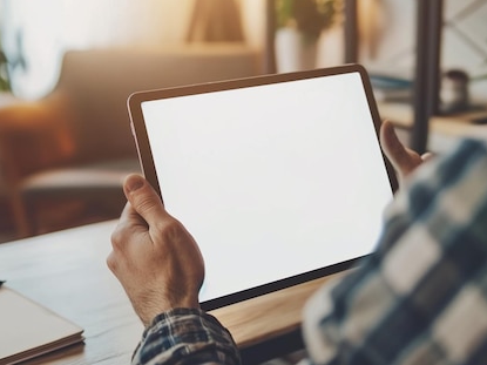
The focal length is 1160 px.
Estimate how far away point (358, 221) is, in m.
1.735
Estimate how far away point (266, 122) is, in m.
1.700
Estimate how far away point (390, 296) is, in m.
1.196
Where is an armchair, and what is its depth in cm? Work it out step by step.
Location: (92, 122)
Edges: (5, 178), (249, 47)
Apparent size = √((249 − 5)² + (178 − 47)²) = 277 px
Real size ≈ 88.0 cm
Depth = focal length × real size / apparent size = 1160 × 88.0 / 277 = 368.5 cm
